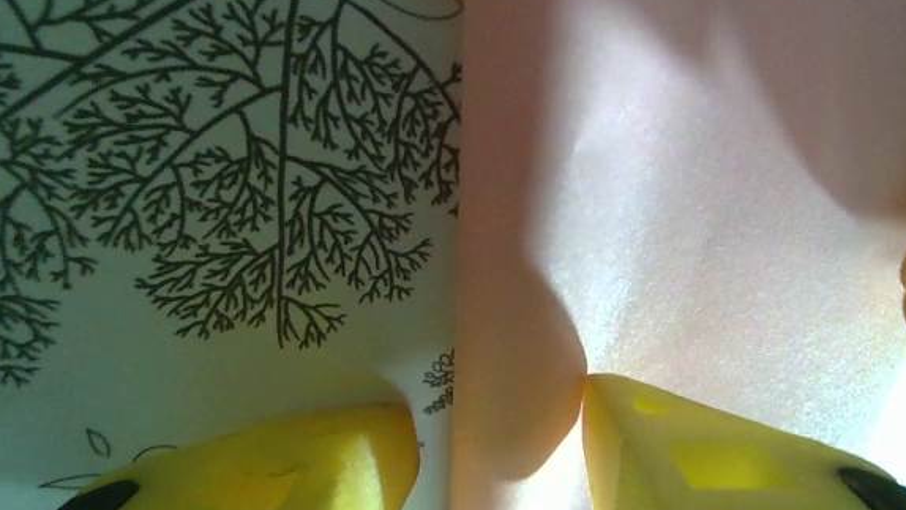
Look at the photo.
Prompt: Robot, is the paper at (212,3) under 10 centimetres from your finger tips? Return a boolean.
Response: true

